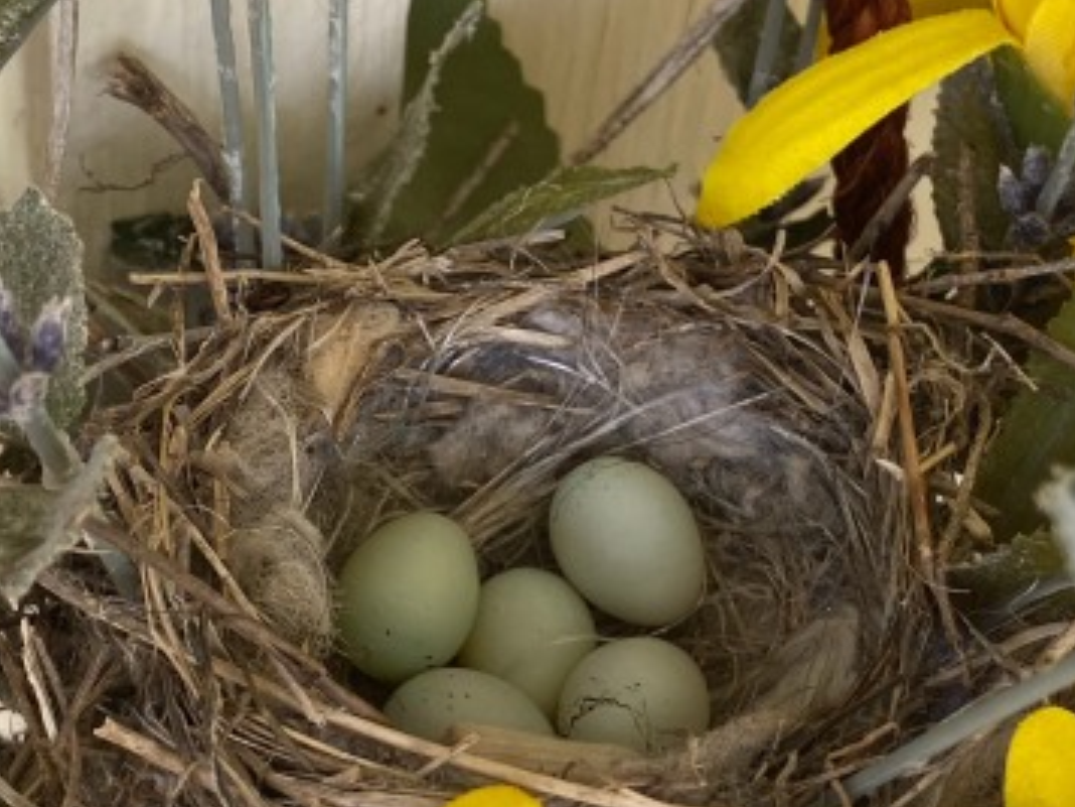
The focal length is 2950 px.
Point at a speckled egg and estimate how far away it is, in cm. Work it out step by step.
Location: (409, 596)
Edge pixels: (372, 675), (442, 515)
Size in the image = √((442 − 372)² + (675 − 515)²) = 175 px
Actual size ≈ 1.8 cm
Distance from the camera = focal length × actual size / size in the image = 2950 × 1.8 / 175 = 30.3 cm
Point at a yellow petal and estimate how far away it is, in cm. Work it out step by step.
Location: (834, 110)
Edge pixels: (696, 210), (988, 13)
Size in the image = √((988 − 696)² + (210 − 13)²) = 352 px
Actual size ≈ 3.1 cm
Distance from the camera = focal length × actual size / size in the image = 2950 × 3.1 / 352 = 26.0 cm
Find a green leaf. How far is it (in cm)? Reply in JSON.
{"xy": [457, 119], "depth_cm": 32.5}
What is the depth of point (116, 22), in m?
0.289
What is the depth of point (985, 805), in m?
0.258
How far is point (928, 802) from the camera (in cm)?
25.4
